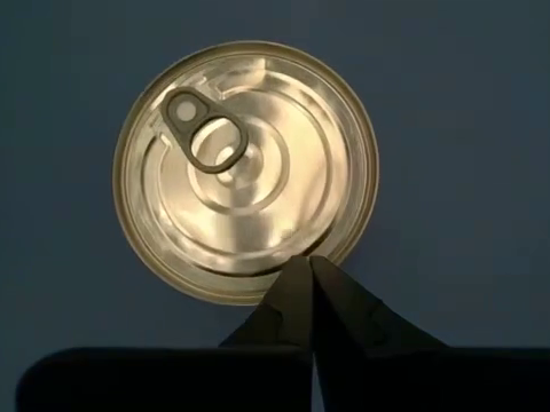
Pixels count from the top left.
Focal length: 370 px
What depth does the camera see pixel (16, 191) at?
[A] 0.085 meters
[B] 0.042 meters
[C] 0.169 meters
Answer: C
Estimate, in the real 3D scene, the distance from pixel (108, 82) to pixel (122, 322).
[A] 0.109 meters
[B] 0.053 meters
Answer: A
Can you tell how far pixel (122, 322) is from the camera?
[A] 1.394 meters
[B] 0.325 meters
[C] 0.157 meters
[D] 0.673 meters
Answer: C
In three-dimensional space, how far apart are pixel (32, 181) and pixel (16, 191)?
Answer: 0.009 meters
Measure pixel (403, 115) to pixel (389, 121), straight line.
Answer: 0.007 meters
